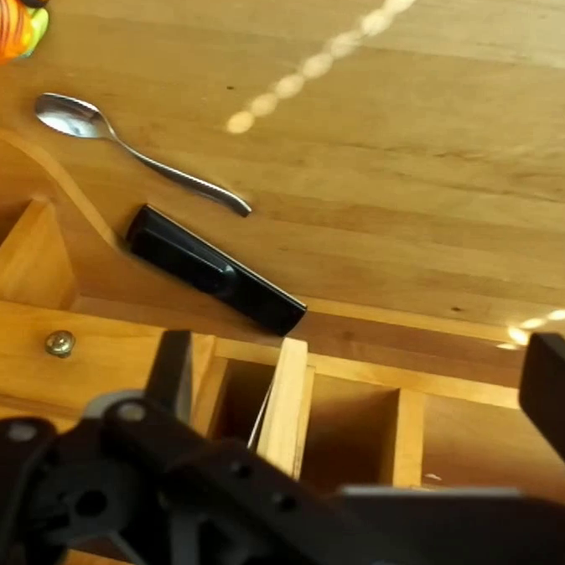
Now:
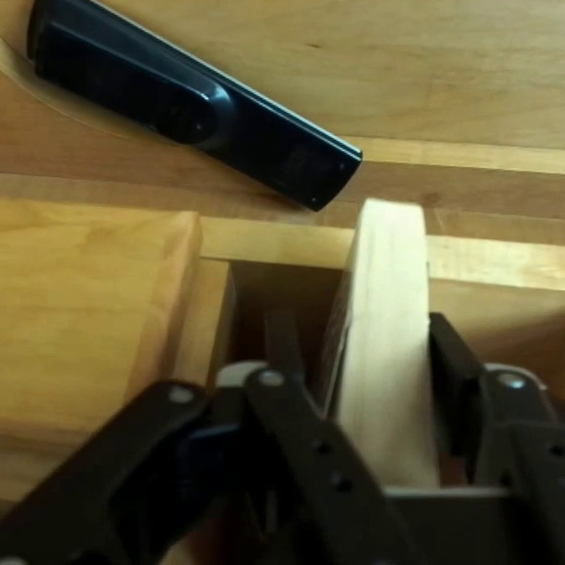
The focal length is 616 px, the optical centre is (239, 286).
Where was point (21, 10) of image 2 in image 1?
[127, 217]
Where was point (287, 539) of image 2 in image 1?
on the gripper
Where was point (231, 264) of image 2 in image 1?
[228, 360]
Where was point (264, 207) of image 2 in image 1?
[249, 332]
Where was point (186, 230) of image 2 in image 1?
[210, 343]
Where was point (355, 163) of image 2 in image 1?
[302, 312]
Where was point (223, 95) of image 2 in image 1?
[230, 269]
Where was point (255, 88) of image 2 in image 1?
[249, 267]
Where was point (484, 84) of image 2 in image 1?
[373, 276]
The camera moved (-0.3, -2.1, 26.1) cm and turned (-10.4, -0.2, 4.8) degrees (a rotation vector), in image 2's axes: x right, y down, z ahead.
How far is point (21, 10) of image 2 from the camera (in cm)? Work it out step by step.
In image 1: (127, 217)
Lens distortion: small
Without the rotation = (127, 217) rotated by (10.4, 0.2, -4.8) degrees = (115, 110)
Parallax in y = 110 - 10 = 100 px
Pixels from centre = 110 - 286 = -176 px
Depth = (focal length × move down - pixels from centre × move ahead) / parallax = (616 × (-2.1) - (-176) × 26.1) / 100 = (-1293.6 - (-4593.6)) / 100 = 3300 / 100 = 33.0 cm
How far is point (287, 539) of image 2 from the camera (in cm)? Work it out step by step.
In image 1: it moves with the camera, so can't triangulate
Estimated depth ≈ 8.6 cm
